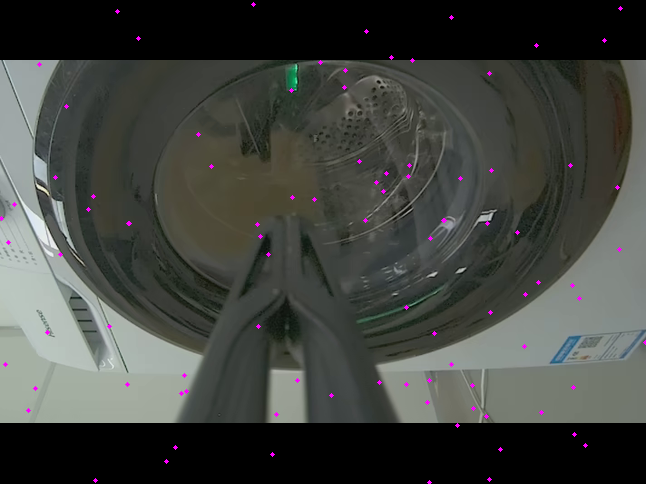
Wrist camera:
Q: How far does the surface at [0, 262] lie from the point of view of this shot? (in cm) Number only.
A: 48.2
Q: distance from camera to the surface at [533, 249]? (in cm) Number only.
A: 45.2
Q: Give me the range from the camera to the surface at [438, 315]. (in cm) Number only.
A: 53.5
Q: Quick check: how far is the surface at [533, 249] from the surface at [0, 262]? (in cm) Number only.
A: 57.4
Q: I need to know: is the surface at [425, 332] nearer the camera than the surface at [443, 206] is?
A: No
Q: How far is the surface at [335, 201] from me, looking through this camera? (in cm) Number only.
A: 48.3
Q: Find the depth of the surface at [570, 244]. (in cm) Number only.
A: 44.3
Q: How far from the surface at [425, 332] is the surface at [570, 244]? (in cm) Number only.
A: 18.5
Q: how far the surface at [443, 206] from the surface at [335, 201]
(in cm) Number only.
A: 11.1
